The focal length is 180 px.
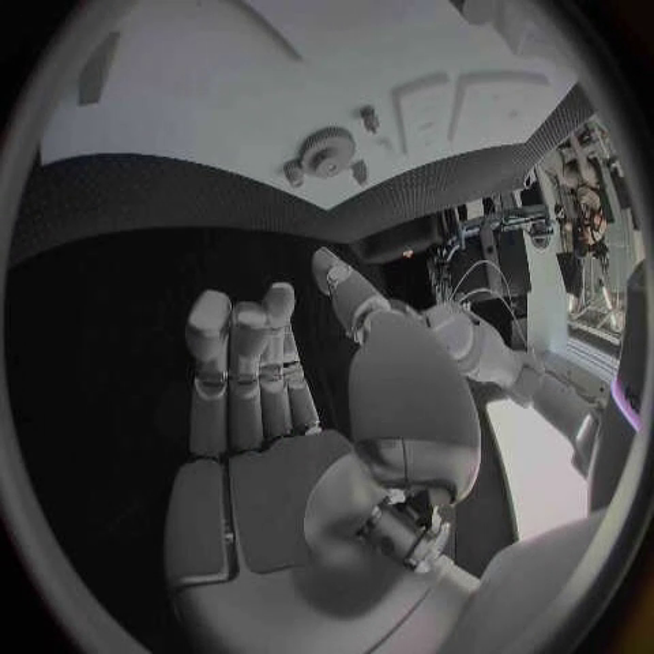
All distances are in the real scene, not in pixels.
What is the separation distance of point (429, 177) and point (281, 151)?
0.970ft

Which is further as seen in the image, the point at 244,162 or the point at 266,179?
the point at 266,179

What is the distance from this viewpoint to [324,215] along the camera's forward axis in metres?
0.372

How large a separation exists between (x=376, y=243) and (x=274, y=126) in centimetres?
137.7

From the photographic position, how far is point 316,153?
0.500ft

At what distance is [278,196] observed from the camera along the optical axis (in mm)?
238

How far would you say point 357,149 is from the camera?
0.175 meters

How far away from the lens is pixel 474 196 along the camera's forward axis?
397 millimetres

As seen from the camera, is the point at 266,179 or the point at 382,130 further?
the point at 266,179

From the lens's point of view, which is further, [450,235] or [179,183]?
[450,235]

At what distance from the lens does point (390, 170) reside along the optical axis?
0.774 feet

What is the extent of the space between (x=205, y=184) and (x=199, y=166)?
27 millimetres

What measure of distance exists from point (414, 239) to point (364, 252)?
0.402 meters

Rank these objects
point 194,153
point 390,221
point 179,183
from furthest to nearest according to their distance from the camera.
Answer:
point 390,221, point 179,183, point 194,153

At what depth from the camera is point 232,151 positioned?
0.409ft

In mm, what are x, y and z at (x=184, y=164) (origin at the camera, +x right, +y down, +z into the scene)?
(-121, -114, 109)

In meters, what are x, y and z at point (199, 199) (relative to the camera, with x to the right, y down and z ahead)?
(-0.142, -0.117, 0.165)

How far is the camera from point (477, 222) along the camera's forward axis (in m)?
0.732

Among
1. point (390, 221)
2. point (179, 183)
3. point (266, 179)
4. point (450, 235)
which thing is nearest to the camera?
point (179, 183)

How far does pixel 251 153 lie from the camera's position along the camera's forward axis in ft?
0.448

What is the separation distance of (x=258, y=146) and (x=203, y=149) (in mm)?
49

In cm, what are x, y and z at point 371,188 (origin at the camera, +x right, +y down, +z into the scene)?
(9.0, -20.1, 29.5)

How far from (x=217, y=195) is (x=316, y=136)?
0.126 meters
